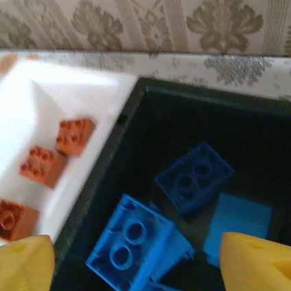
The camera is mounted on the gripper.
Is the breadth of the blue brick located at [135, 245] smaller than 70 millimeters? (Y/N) Y.
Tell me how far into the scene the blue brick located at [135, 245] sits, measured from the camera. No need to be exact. 0.15 meters.
